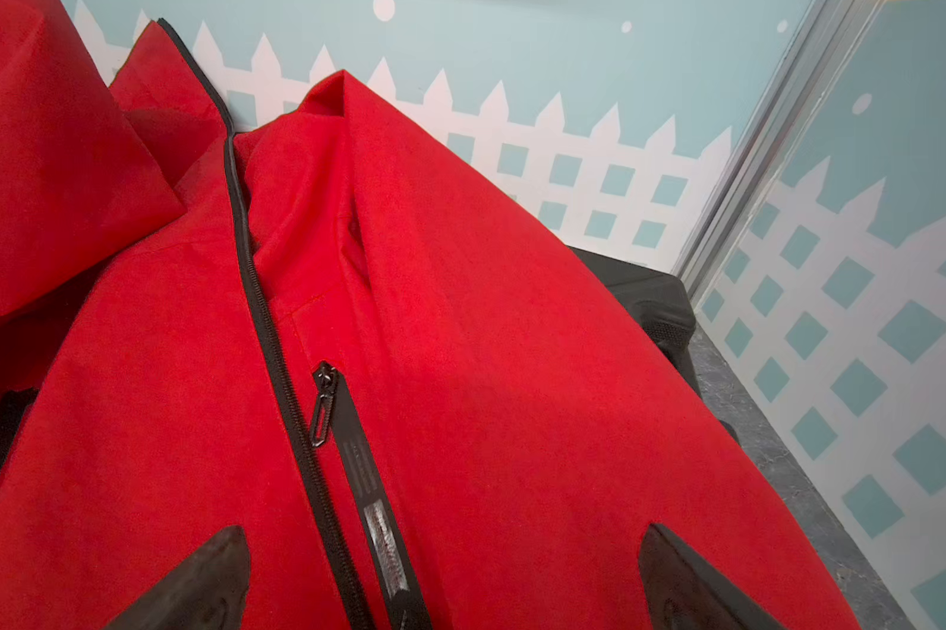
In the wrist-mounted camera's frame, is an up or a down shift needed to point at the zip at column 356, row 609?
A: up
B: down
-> B
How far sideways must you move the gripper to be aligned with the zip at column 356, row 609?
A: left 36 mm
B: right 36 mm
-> A
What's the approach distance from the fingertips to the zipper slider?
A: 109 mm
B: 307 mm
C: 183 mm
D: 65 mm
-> A
